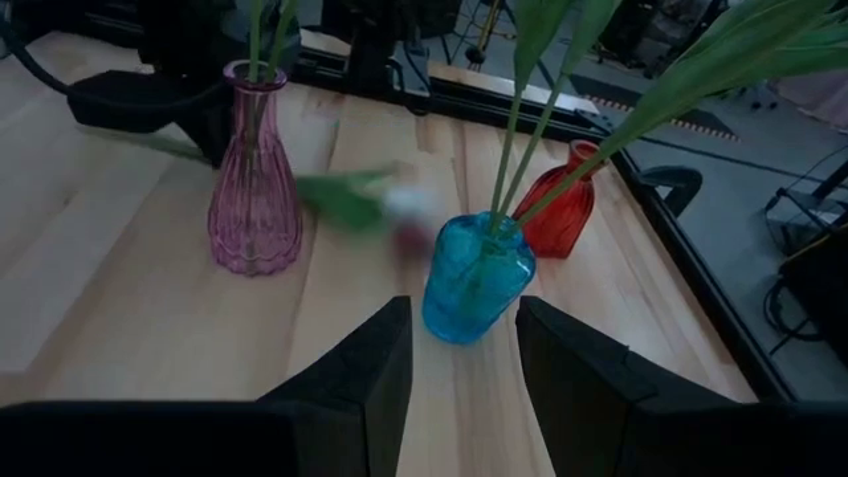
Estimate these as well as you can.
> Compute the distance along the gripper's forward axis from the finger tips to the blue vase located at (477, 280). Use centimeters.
About 15.3 centimeters along the axis.
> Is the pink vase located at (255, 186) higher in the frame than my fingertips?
Yes.
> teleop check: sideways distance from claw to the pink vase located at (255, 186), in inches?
5.0 inches to the left to line up with the pink vase located at (255, 186).
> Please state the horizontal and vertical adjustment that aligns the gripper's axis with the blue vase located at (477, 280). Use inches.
The alignment correction needed for the blue vase located at (477, 280) in the end effector's frame is 0.8 inches to the right and 2.5 inches down.
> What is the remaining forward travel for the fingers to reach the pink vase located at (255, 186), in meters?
Looks like 0.182 meters.
